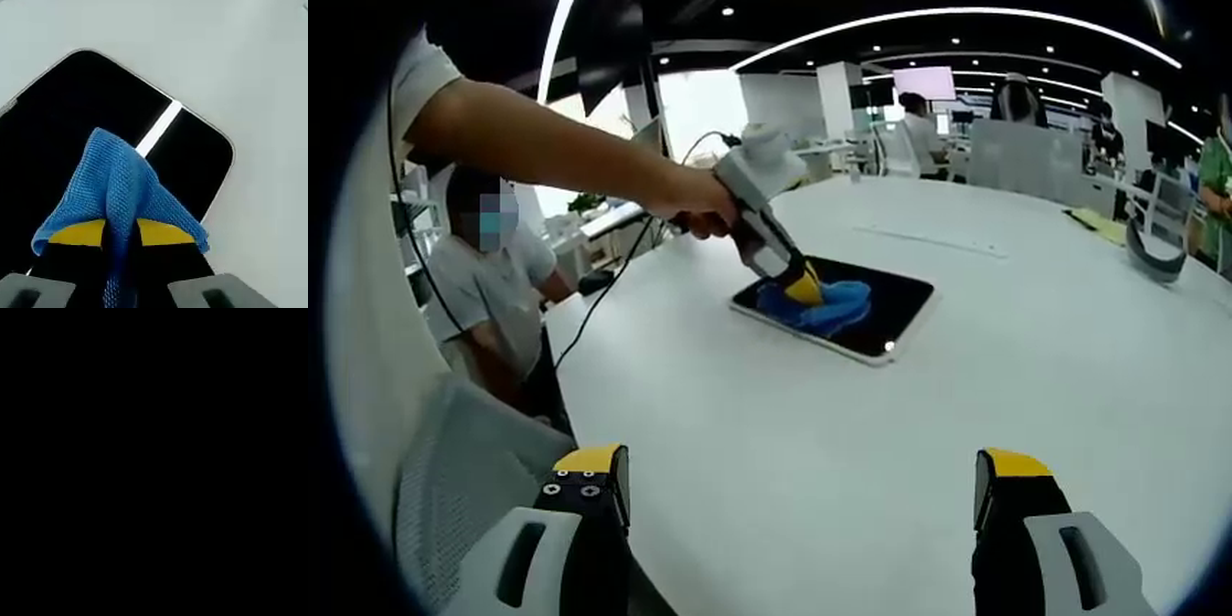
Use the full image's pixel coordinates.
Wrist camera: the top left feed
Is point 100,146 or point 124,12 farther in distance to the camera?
point 124,12

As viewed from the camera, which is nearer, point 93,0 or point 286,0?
point 93,0

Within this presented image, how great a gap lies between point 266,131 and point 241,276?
0.130 m

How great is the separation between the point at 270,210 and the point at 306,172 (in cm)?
6.6

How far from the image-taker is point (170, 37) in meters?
0.222

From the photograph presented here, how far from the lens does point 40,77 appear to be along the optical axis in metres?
0.166

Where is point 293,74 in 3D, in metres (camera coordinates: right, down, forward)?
(0.187, -0.093, 0.254)

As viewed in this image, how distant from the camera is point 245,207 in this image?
0.173 meters

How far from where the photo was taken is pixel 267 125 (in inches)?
8.18

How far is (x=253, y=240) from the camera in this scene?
165 millimetres

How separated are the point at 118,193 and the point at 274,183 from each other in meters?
0.143

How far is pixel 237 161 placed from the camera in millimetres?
186

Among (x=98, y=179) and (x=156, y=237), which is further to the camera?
(x=98, y=179)

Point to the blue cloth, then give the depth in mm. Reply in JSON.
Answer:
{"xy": [118, 201], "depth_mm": 115}

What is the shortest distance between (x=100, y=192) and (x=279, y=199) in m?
0.155

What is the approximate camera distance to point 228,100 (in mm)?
207

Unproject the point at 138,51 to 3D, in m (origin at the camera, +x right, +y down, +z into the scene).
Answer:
(-0.013, -0.096, 0.205)

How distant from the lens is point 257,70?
0.236 m

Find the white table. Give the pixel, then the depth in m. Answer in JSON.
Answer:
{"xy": [190, 24], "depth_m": 0.240}
